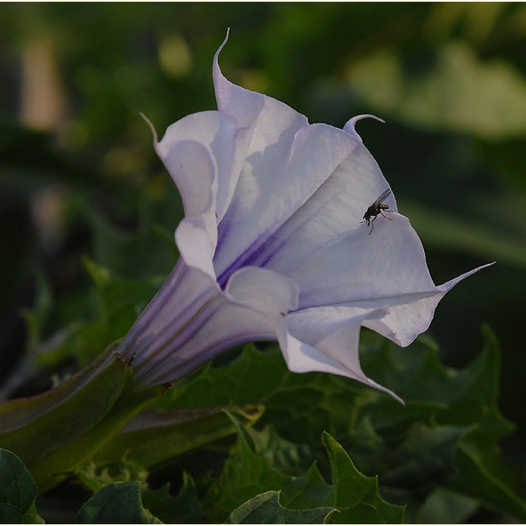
The flower corolla is approximately 5.5 cm in width.
The range from the camera to the green sepal at (66, 419) is 19.4 cm.
